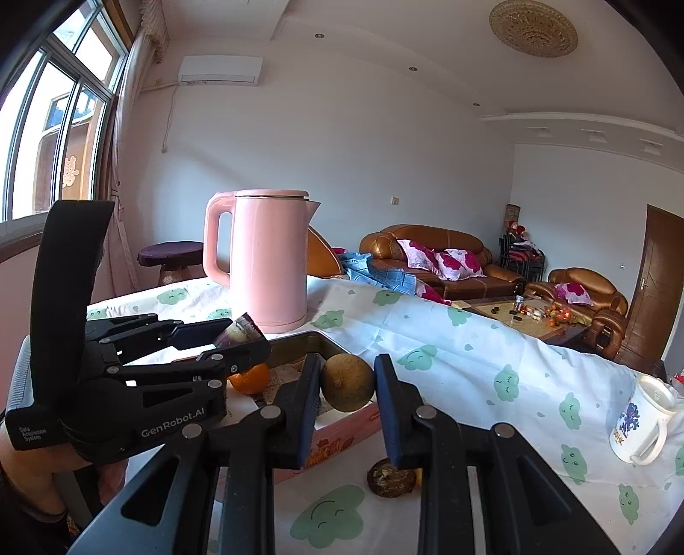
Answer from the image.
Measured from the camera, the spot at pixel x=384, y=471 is 172mm away.
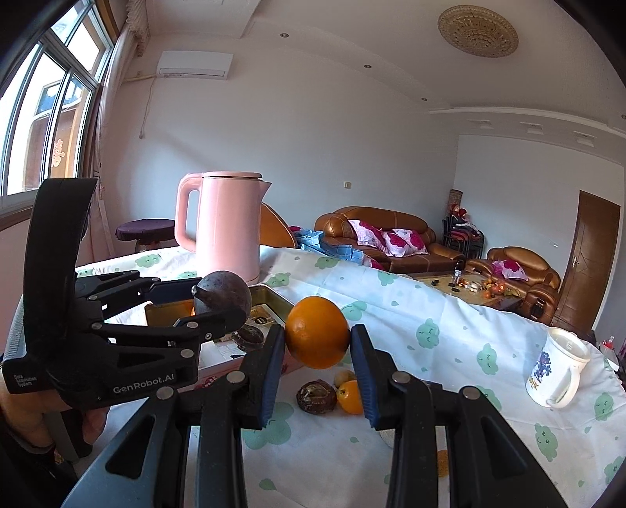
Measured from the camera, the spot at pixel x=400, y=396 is 70mm away.
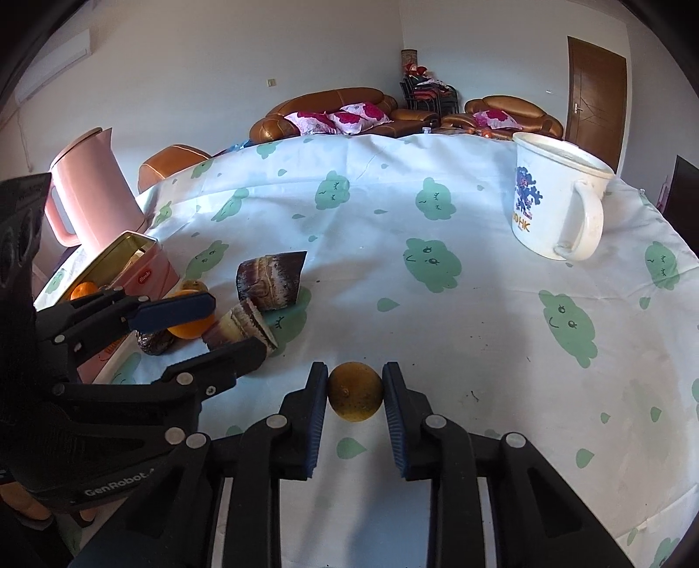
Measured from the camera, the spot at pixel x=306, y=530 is 87mm away.
